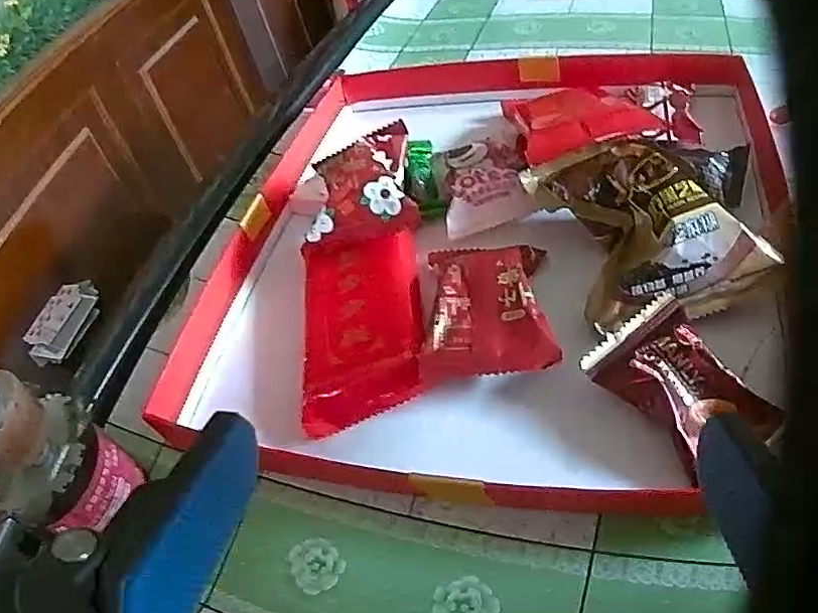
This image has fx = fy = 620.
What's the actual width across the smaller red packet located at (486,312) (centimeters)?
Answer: 4.4 cm
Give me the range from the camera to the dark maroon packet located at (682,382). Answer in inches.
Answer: 8.1 in
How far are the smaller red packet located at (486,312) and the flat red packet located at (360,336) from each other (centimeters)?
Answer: 5.2 cm
